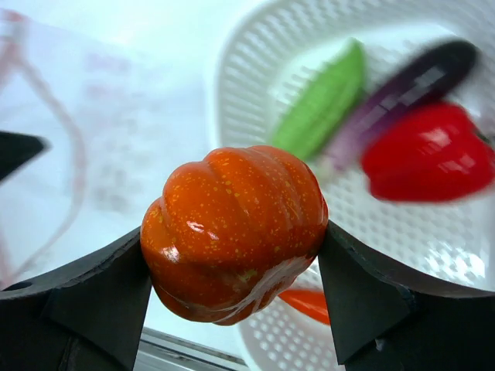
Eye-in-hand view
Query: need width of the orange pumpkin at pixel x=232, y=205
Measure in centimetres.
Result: 7.3 centimetres
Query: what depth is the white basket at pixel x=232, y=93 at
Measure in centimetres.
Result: 27.3 centimetres
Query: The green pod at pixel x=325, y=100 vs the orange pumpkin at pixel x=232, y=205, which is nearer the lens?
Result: the orange pumpkin
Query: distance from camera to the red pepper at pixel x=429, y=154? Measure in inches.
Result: 8.6 inches
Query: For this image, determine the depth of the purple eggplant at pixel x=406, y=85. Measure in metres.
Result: 0.239 metres
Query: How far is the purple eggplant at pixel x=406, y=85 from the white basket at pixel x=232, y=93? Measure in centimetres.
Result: 14.3 centimetres
